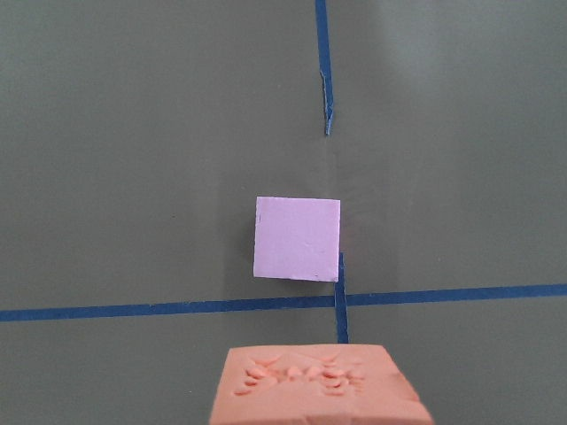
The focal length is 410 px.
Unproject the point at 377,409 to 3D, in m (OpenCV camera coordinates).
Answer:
(0.027, 0.056, 0.118)

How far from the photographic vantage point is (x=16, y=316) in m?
0.374

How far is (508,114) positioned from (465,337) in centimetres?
20.0

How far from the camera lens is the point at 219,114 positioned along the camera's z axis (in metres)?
0.378

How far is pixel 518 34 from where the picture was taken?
14.53 inches

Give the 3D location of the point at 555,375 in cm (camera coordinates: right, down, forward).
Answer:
(23.2, 13.8, 34.9)

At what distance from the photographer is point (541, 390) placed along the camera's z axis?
348 mm

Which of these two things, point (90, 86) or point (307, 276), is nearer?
point (307, 276)

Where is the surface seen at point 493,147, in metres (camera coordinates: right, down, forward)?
(0.186, -0.059, 0.364)

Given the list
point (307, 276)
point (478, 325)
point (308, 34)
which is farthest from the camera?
point (308, 34)

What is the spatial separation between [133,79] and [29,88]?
0.101 metres

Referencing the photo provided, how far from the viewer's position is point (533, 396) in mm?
348

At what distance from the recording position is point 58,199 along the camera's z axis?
0.380 m

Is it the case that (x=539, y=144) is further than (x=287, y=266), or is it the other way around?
(x=539, y=144)

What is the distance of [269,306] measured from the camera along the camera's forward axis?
364 millimetres

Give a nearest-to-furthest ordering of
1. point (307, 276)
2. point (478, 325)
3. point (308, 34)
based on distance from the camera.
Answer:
point (307, 276) < point (478, 325) < point (308, 34)

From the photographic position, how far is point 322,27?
14.90 inches

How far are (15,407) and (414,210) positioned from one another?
400 mm

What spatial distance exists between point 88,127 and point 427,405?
0.393 metres

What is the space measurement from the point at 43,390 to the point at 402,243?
0.347 meters

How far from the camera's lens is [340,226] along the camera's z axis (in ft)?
1.203

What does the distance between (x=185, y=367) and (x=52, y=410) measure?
0.416ft
